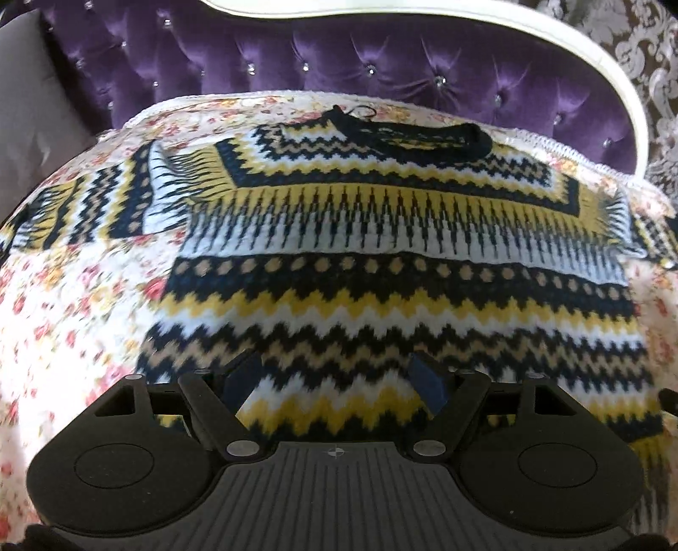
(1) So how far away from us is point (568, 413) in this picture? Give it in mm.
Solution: 65 mm or so.
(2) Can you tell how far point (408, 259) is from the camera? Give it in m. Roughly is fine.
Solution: I'd say 0.21 m.
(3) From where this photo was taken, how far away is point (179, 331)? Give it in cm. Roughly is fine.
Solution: It's 18 cm away.
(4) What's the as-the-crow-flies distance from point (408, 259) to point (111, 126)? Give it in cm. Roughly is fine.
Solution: Just about 60 cm.
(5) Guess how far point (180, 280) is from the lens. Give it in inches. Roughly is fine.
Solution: Its depth is about 8 in.
